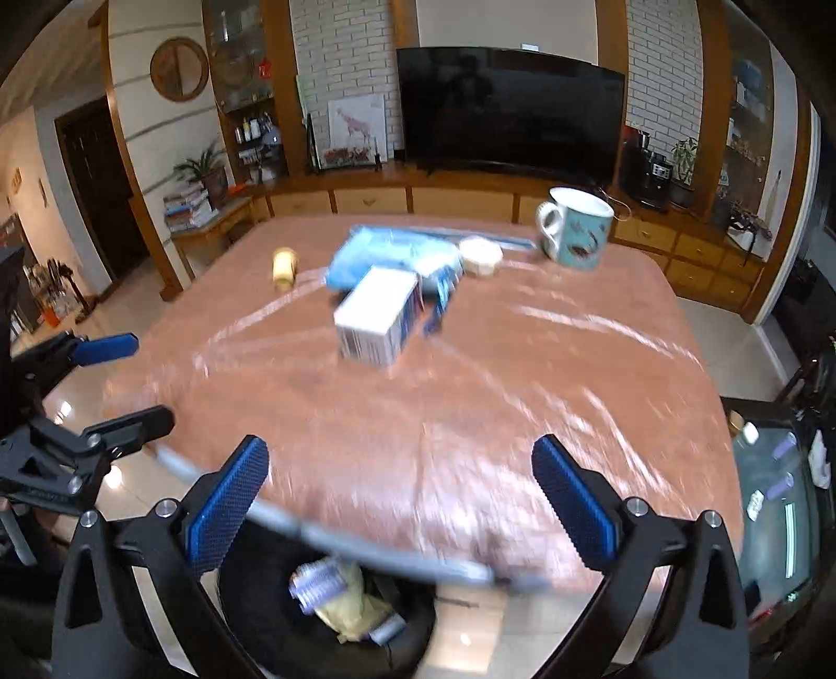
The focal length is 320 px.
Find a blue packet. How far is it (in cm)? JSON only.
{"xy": [386, 250], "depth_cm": 30.5}
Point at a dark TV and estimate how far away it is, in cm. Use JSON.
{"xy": [509, 109], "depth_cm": 128.6}
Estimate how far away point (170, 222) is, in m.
1.47
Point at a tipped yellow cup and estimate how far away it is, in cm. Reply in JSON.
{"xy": [285, 266], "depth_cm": 36.4}
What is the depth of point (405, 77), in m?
1.24
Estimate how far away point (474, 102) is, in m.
1.30
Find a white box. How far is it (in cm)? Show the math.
Position in the image: (378, 313)
Edge pixels: (345, 299), (411, 330)
Size in pixels = sqrt((411 - 345)^2 + (330 - 299)^2) = 73 px
Actual size ≈ 6.4 cm
Depth = focal length * actual size / size in pixels = 320 * 6.4 / 73 = 28.1 cm
